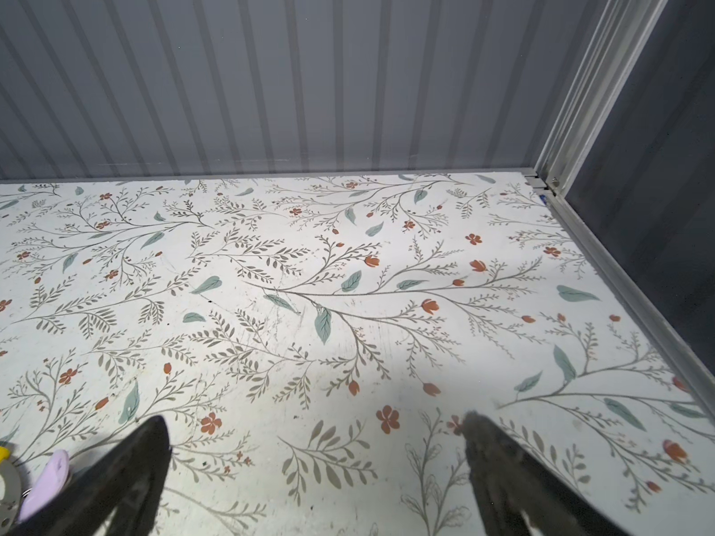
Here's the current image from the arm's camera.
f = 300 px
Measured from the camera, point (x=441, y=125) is 45cm away.
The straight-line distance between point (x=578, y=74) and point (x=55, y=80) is 71cm.
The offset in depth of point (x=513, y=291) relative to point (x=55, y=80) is -7cm.
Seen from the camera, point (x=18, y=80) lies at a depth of 37cm.
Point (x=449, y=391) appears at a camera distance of 24cm.
